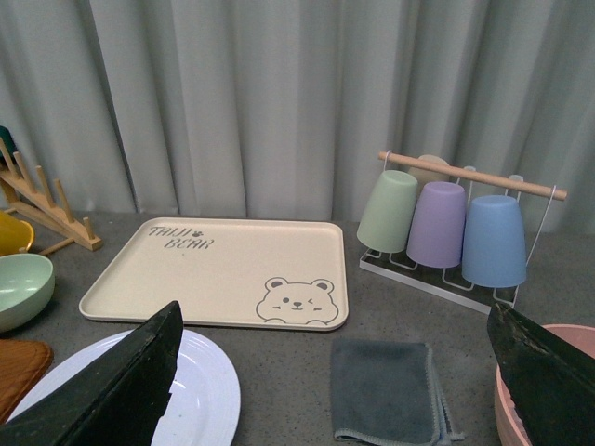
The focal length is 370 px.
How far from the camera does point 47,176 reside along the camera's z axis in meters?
0.745

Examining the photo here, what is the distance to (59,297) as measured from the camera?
554mm

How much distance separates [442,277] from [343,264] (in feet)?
0.519

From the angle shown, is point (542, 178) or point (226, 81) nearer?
point (226, 81)

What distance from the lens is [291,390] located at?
418 millimetres

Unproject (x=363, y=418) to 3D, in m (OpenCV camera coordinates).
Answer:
(0.068, 0.198, 0.381)

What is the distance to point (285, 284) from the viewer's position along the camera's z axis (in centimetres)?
58.3

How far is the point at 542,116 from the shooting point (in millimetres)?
681

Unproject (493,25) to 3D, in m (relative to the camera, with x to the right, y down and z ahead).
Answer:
(0.328, -0.340, 0.617)

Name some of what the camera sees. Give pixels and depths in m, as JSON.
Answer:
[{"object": "cup rack", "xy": [467, 173], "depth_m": 0.516}, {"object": "grey cloth", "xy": [383, 390], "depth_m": 0.409}]

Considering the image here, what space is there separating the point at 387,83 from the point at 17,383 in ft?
2.182

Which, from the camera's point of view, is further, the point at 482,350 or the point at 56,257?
the point at 56,257

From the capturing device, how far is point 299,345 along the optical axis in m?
0.477

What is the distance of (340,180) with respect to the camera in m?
0.749

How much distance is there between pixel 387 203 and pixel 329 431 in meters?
0.313

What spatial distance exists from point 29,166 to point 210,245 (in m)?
0.405

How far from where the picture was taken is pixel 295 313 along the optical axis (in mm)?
525

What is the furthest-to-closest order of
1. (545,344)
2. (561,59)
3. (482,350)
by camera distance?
(561,59) > (482,350) > (545,344)
